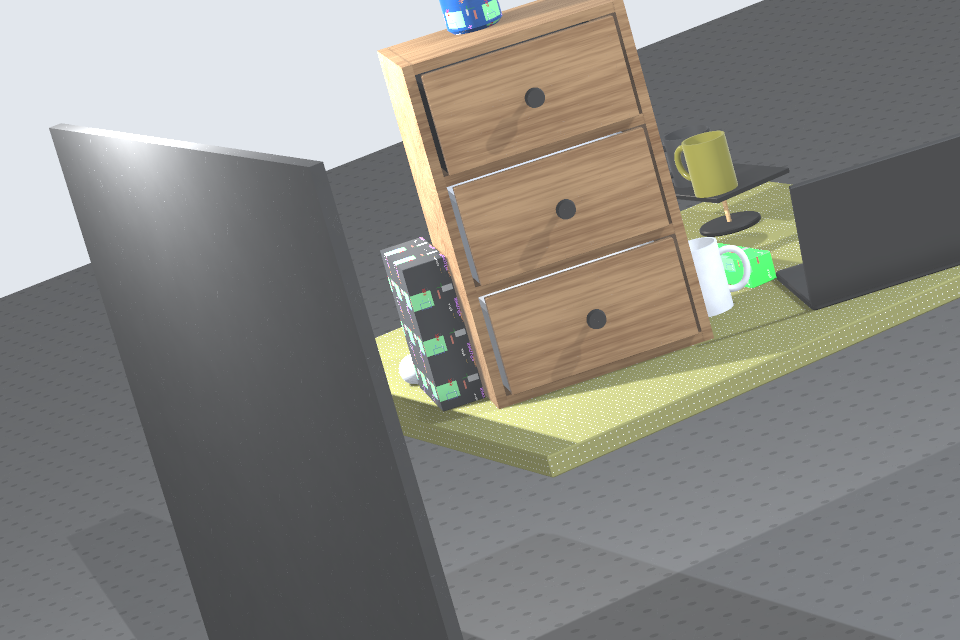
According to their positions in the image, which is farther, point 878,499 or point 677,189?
point 878,499

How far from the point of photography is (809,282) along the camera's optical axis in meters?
5.076

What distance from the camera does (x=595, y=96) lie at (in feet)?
16.388

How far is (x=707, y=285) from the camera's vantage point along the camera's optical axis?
5.206 m

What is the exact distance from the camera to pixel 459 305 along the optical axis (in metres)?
5.118

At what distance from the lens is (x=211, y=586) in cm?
544.9

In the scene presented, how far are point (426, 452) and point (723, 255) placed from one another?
2033 millimetres

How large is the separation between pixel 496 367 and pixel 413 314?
5.66 inches

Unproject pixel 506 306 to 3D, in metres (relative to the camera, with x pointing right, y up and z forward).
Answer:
(0.036, 0.018, 5.027)

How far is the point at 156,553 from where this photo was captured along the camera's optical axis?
23.449 ft

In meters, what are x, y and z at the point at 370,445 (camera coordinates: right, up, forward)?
(-0.139, -0.159, 4.736)

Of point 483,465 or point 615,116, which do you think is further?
point 483,465

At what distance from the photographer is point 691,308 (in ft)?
16.676

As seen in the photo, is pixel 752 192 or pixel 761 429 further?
pixel 761 429

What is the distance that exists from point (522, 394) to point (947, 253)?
2.015 feet

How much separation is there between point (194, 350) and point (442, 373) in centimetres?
34.7

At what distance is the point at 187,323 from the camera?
5.144 m

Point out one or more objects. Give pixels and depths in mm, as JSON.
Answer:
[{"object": "laptop", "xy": [876, 224], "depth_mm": 5053}, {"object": "mug", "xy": [707, 164], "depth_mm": 5546}]
